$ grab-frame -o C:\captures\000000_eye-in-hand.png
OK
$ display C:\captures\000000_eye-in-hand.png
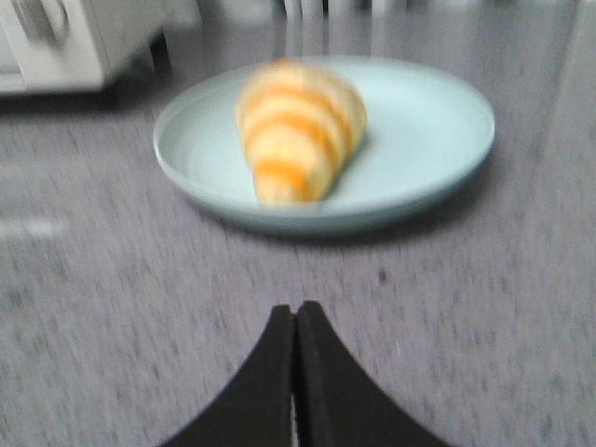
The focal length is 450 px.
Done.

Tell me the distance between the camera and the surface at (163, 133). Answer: That's 28.2 cm.
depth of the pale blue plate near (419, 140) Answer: Approximately 29.8 cm.
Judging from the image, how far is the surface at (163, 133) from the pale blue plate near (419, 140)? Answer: ~16.3 cm
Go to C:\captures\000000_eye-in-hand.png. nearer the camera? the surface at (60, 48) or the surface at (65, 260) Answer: Pretty sure it's the surface at (65, 260).
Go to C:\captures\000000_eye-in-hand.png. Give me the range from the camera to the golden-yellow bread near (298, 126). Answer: That's 24.4 cm.
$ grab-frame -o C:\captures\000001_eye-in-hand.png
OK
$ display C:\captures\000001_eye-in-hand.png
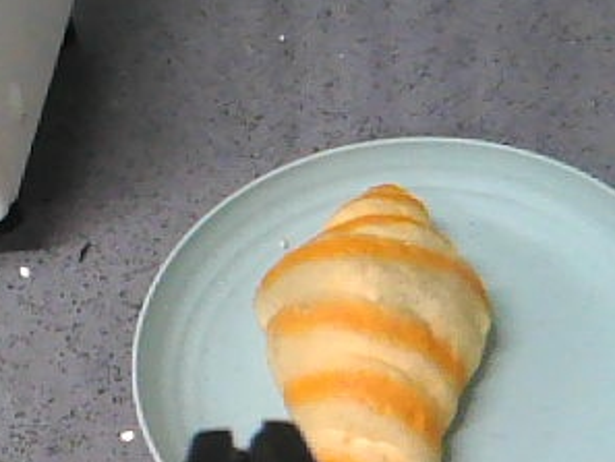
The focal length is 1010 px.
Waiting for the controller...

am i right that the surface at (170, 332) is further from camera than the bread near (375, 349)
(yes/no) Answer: yes
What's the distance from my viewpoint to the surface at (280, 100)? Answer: That's 50.0 cm.
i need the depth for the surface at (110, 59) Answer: 54.5 cm, roughly.
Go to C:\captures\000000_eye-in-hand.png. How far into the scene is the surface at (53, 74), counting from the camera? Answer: 34.3 cm or so.
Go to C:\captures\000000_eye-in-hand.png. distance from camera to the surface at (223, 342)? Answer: Depth: 17.9 cm.
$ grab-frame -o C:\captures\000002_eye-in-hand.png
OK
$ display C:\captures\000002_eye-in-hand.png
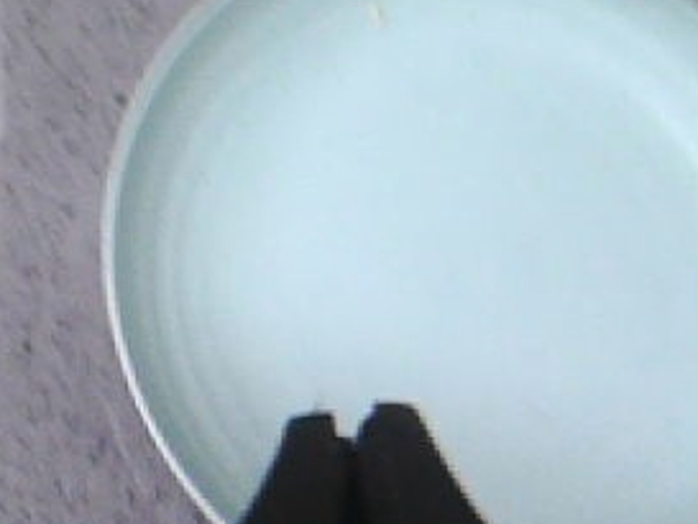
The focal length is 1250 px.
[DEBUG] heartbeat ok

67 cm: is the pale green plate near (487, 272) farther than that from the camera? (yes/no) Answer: no
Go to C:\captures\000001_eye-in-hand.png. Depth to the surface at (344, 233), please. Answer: The surface at (344, 233) sits about 36.8 cm away.
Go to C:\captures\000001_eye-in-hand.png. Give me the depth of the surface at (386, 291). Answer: I'd say 34.1 cm.
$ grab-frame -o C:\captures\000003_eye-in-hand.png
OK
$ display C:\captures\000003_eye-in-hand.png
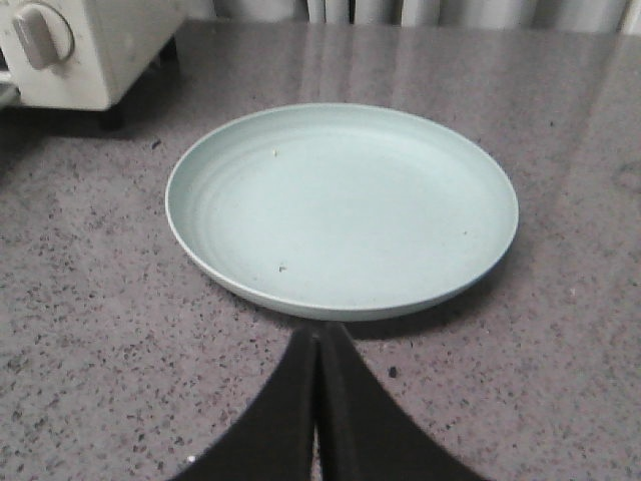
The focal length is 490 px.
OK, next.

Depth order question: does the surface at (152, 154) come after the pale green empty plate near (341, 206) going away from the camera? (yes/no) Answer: yes
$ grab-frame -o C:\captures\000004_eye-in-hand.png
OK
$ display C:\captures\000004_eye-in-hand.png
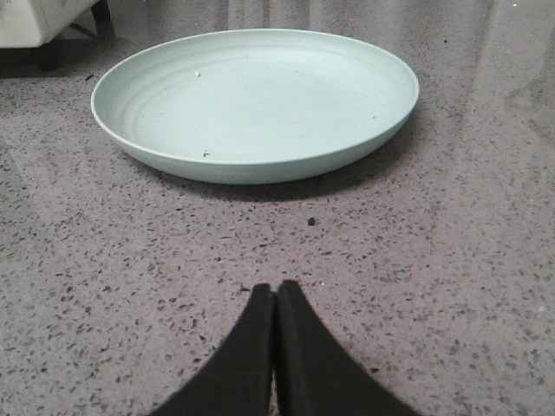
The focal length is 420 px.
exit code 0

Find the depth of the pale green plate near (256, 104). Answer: 29.5 cm from the camera.
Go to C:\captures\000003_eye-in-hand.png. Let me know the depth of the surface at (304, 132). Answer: It's about 36.3 cm away.
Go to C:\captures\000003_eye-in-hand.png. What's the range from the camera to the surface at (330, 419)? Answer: Its depth is about 8.4 cm.
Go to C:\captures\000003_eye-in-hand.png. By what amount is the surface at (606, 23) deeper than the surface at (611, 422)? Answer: by 40.4 cm
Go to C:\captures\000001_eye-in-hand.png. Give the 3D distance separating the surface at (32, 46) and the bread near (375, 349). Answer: Close to 23.1 cm.
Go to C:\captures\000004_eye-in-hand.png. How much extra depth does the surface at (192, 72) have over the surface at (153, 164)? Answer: 11.5 cm, approximately.
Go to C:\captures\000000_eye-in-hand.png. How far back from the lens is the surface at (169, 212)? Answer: About 25.7 cm from the camera.
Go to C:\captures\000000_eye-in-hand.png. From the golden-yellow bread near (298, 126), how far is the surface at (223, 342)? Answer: I get 12.0 cm.
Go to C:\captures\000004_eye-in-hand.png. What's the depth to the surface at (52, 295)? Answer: 17.1 cm.
